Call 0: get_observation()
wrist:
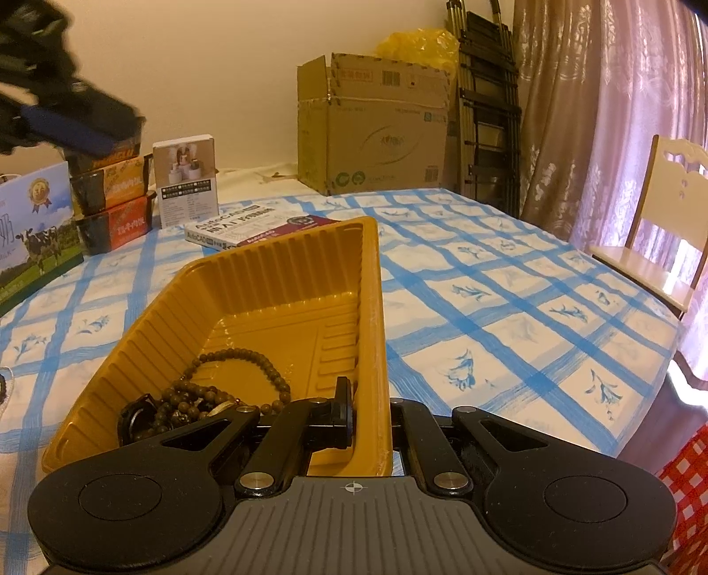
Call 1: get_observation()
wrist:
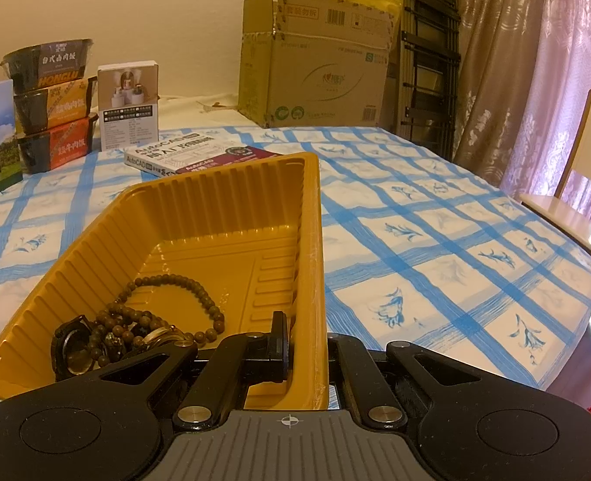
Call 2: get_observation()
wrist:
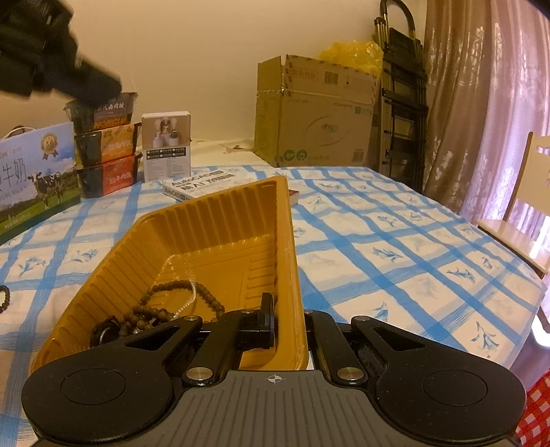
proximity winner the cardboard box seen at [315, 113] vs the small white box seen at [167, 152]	The small white box.
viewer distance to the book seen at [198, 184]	564 millimetres.
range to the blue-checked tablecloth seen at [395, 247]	422 millimetres.
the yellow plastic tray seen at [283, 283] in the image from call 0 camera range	292 millimetres.
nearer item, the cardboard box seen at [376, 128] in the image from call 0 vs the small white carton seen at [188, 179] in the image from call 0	The small white carton.
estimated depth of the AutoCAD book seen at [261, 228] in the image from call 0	535 millimetres.
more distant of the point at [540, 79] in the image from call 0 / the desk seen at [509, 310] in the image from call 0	The point at [540, 79] in the image from call 0.
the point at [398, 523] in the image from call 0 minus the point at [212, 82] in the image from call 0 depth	-890 millimetres.
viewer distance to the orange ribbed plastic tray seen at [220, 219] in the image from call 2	293 millimetres.
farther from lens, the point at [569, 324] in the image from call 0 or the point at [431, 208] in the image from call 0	The point at [431, 208] in the image from call 0.
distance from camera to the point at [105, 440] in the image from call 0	144 millimetres.
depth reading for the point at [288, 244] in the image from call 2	154 millimetres.
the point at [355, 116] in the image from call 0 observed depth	760 millimetres.
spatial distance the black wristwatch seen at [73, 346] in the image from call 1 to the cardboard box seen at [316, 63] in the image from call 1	860 millimetres.
